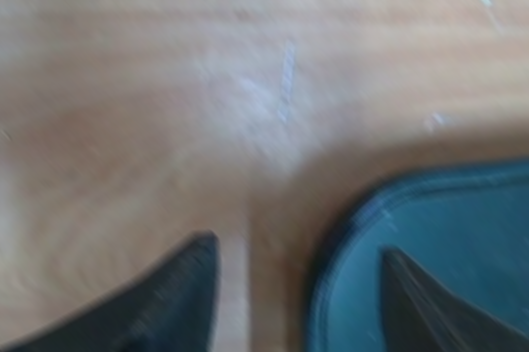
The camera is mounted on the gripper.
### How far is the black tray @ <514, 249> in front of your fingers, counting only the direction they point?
about 3.7 centimetres

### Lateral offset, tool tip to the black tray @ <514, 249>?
right: 7.8 centimetres

